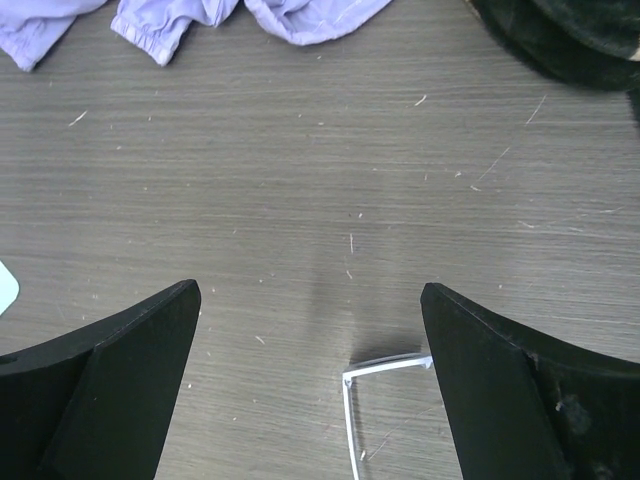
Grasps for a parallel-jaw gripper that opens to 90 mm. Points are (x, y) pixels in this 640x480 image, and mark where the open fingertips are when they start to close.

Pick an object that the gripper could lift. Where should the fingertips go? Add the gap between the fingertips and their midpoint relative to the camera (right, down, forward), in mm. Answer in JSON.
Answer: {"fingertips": [[344, 350], [372, 384]], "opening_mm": 33, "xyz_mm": [34, 94, 301]}

